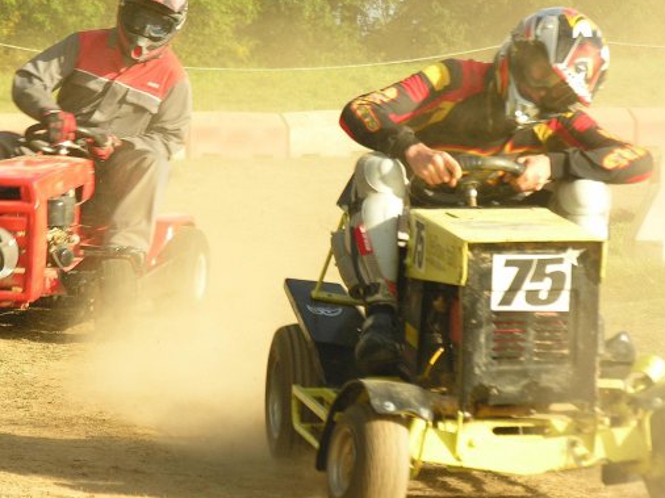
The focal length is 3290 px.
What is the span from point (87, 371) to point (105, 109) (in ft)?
8.27

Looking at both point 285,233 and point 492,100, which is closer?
point 492,100

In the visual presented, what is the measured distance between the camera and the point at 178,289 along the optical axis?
2076cm

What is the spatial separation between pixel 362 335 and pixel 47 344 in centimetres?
730

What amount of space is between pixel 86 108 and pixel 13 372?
291cm

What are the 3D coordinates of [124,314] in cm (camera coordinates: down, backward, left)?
(37, -1873, 119)

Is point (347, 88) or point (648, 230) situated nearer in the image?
point (648, 230)

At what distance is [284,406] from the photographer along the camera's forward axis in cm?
1304

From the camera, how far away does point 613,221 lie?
2907 cm

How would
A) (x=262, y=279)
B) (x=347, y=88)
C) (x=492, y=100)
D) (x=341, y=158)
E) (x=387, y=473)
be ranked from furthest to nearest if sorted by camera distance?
1. (x=347, y=88)
2. (x=341, y=158)
3. (x=262, y=279)
4. (x=492, y=100)
5. (x=387, y=473)

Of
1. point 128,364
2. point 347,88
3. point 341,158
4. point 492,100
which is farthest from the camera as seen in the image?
point 347,88

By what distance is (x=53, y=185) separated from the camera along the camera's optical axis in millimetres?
18188

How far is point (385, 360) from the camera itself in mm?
11591

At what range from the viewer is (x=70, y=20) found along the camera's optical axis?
54.7 metres

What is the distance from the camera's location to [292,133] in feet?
126

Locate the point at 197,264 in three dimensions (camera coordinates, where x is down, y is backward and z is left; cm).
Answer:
(10, -2094, 86)

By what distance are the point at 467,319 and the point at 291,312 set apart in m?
10.9

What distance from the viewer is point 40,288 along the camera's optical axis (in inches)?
722

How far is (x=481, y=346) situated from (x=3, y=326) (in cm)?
950

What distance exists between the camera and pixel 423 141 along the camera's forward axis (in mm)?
12739

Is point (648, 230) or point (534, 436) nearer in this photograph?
point (534, 436)

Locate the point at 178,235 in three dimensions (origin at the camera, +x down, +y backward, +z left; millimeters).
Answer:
(-83, -20874, 980)

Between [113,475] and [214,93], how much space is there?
3424cm
